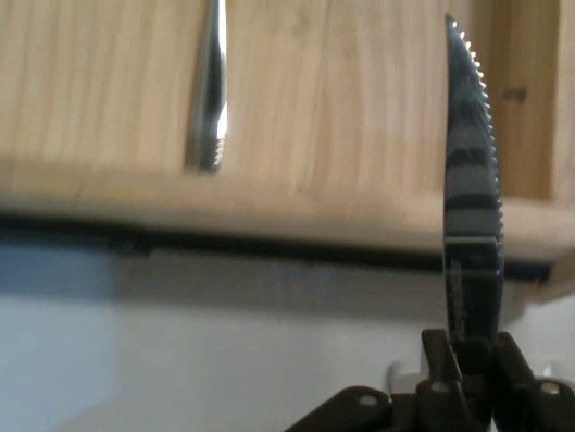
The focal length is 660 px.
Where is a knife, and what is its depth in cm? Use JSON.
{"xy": [470, 184], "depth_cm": 16.8}
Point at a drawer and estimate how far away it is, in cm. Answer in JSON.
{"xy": [325, 110], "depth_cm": 37.7}
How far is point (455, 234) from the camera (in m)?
0.170
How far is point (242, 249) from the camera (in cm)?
34.0
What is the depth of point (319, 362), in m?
0.355
